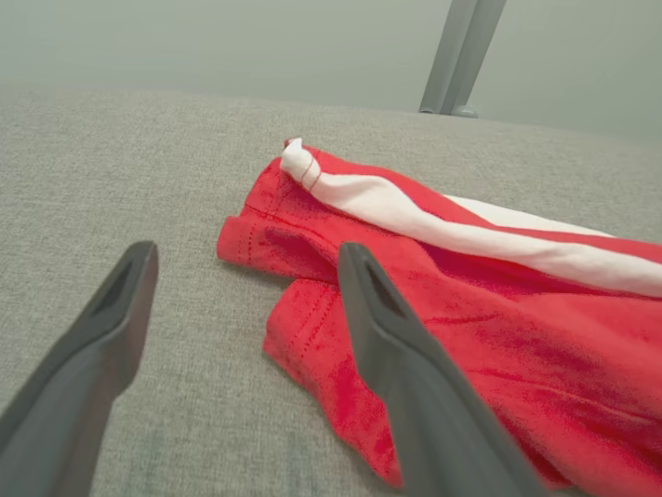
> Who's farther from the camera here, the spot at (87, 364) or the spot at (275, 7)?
spot at (275, 7)
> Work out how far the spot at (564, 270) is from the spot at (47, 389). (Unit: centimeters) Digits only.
17.6
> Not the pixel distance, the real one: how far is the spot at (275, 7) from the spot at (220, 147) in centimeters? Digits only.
38.3
